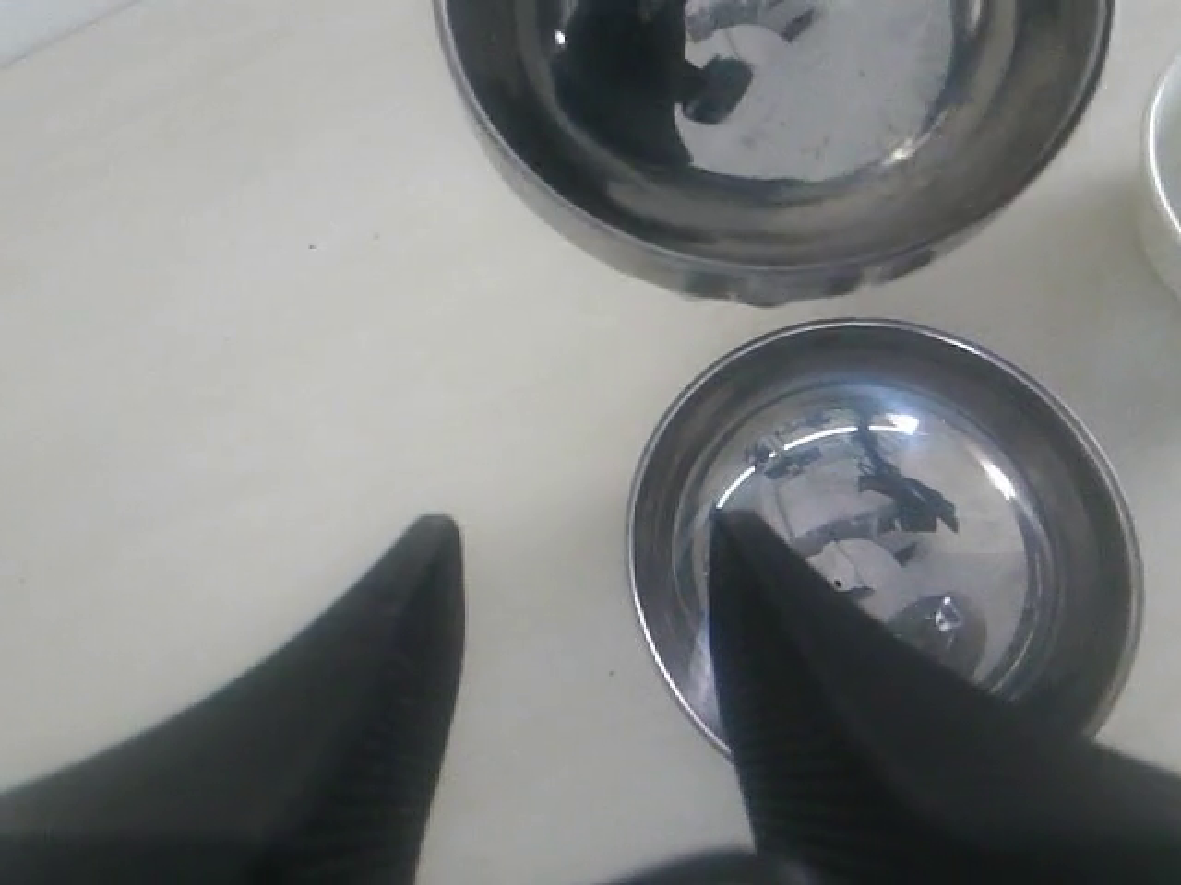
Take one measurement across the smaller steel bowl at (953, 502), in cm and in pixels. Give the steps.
True size ≈ 12.4 cm
Edge pixels: (628, 541), (1129, 518)
Apparent size = √((1129 - 628)² + (541 - 518)²) = 502 px
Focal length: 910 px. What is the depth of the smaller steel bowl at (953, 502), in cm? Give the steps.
Depth = focal length × true size / apparent size = 910 × 12.4 / 502 = 22.5 cm
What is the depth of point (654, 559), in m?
0.248
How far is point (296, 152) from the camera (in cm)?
40.5
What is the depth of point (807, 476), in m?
0.251
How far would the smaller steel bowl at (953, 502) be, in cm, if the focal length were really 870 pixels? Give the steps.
Depth = focal length × true size / apparent size = 870 × 12.4 / 502 = 21.5 cm
